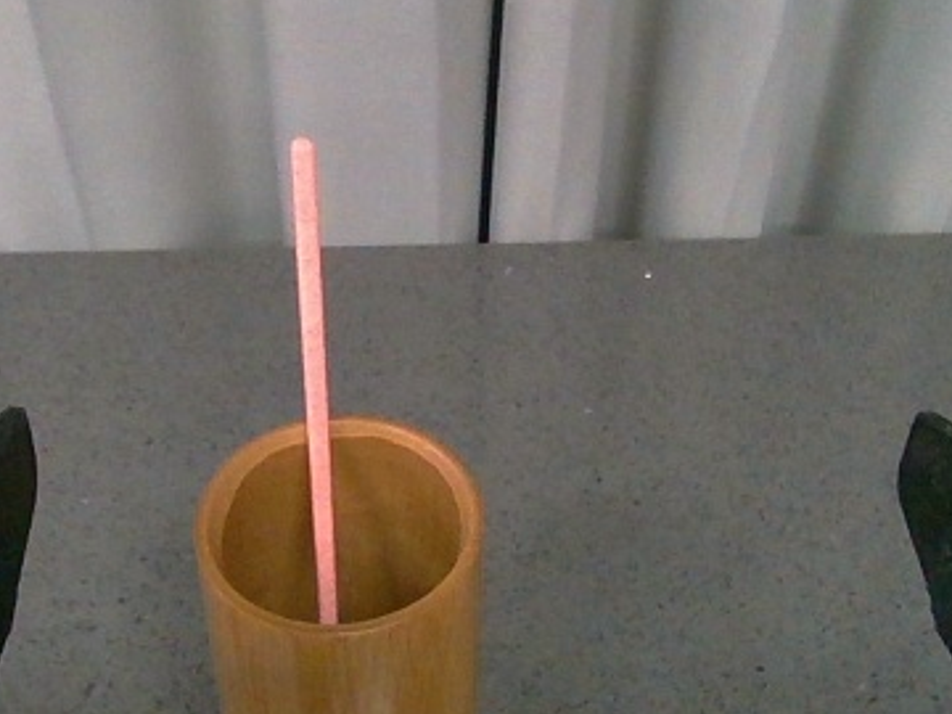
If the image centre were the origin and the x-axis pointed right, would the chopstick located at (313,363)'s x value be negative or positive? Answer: negative
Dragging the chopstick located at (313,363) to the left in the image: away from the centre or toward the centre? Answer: away from the centre
